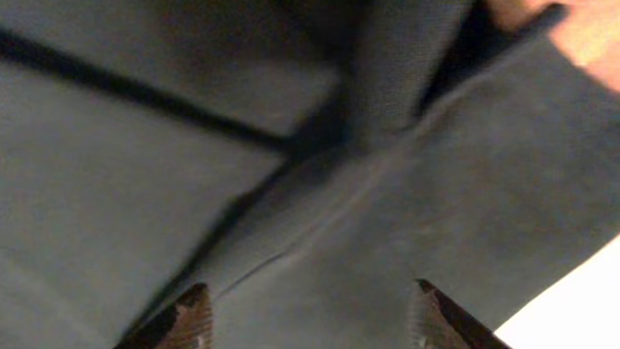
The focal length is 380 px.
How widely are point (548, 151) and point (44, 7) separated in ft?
0.622

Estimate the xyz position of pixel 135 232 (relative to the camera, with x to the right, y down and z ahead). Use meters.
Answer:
(-0.078, 0.026, 0.167)

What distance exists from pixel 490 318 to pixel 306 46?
145 mm

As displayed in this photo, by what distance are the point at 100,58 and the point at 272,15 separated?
6.6 centimetres

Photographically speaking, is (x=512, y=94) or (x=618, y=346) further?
(x=618, y=346)

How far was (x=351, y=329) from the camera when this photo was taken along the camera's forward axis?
18.1 cm

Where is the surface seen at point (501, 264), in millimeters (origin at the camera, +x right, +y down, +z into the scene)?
(82, 39, 160)

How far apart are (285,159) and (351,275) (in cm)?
6.2

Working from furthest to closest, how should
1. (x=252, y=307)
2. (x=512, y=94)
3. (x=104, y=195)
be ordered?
(x=252, y=307) → (x=104, y=195) → (x=512, y=94)

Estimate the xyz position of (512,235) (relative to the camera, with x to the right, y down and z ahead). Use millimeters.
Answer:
(84, 25, 155)

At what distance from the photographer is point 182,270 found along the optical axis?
17.3cm

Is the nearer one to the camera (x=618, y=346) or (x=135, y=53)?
(x=135, y=53)

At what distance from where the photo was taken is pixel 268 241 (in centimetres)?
16.3

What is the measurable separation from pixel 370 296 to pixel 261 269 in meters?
0.051

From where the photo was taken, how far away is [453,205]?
0.496ft

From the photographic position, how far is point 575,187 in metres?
0.144

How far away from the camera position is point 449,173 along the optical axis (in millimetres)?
146

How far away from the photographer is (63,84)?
14.1 cm

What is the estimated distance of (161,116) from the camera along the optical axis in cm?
14.4

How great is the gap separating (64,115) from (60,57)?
22 mm

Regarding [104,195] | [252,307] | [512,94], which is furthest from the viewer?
[252,307]

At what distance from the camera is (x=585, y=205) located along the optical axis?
0.483ft

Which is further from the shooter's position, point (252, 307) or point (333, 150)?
point (252, 307)
